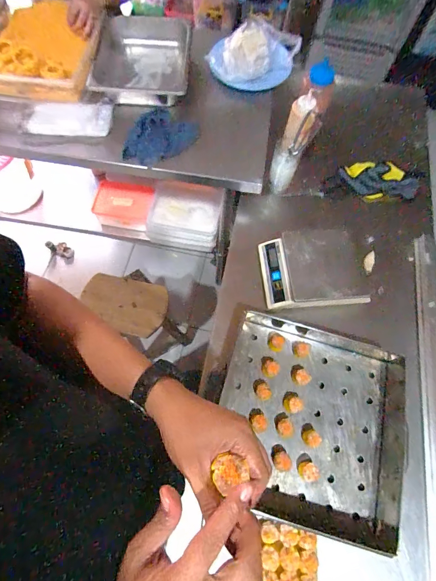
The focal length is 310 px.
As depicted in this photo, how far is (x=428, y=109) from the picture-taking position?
94.7 centimetres

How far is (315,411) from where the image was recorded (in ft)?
2.145

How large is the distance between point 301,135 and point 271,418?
653 millimetres

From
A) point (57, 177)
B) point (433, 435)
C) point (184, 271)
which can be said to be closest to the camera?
point (433, 435)

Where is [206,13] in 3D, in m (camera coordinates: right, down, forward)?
(-0.069, -1.685, 1.881)

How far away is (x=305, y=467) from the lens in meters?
0.587

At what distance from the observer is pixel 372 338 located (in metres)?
0.743

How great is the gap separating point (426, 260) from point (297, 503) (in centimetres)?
65.6

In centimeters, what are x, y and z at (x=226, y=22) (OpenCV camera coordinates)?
(5.3, -170.4, 196.3)

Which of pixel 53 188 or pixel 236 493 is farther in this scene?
pixel 53 188

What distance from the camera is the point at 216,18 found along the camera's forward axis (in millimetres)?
1911

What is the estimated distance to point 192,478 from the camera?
0.937 feet

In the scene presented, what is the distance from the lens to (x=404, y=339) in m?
0.728

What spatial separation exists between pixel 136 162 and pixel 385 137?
27.59 inches

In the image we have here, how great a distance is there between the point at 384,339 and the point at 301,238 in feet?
1.027

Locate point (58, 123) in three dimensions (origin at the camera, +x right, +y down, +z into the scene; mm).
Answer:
(-423, -445, 821)

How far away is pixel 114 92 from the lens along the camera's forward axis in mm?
808

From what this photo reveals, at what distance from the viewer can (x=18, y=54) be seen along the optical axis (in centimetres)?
79.7

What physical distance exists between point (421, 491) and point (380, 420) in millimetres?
155

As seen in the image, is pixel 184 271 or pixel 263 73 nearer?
pixel 263 73

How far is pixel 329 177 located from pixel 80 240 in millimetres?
1246

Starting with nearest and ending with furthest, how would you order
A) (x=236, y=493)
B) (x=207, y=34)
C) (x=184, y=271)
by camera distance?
(x=236, y=493) → (x=207, y=34) → (x=184, y=271)

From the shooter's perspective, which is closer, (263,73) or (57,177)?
(263,73)
